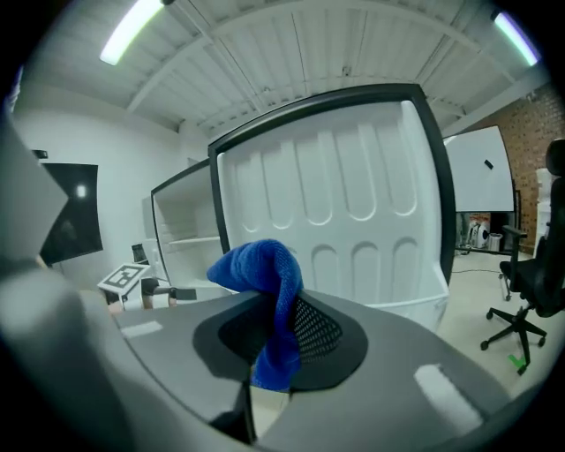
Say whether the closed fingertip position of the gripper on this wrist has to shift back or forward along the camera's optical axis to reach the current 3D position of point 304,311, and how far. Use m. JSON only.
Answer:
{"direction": "back", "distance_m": 0.024}

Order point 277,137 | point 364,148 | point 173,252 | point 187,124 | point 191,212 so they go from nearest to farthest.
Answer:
point 364,148
point 277,137
point 173,252
point 191,212
point 187,124

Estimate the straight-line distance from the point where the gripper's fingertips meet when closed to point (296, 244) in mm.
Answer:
107

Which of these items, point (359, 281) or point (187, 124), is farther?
point (187, 124)

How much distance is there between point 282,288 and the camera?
0.09 m

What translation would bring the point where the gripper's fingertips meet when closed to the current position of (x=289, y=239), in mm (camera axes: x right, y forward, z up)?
(14, 106, 27)

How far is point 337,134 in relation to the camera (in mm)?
163

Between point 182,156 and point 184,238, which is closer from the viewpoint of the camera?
point 184,238

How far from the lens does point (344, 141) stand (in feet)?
0.53

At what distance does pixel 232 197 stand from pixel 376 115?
0.893 ft

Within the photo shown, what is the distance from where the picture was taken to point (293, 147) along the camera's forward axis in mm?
190

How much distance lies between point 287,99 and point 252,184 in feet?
8.18

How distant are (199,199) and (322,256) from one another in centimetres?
63.8

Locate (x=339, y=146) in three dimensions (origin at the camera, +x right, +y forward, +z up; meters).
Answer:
(0.078, 0.165, 0.109)

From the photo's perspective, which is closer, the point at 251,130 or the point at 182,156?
the point at 251,130

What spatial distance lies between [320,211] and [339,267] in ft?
0.29

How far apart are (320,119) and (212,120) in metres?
2.81

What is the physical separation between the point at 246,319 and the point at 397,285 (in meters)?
0.21

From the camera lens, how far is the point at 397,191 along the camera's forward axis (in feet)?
0.47

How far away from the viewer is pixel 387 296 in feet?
0.53

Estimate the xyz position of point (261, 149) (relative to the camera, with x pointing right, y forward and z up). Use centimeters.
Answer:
(-3.9, 20.9, 12.7)

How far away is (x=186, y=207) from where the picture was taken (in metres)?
0.55

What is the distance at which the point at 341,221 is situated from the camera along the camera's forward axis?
17.9 centimetres

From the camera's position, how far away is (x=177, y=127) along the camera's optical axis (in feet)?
5.37

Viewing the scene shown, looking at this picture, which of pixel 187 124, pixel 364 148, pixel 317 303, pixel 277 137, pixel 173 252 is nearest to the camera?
pixel 317 303

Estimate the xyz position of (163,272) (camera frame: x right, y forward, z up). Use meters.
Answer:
(-0.510, 0.431, -0.207)

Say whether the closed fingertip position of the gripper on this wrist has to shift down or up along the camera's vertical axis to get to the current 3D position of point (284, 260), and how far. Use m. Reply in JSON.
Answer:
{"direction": "up", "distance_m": 0.026}
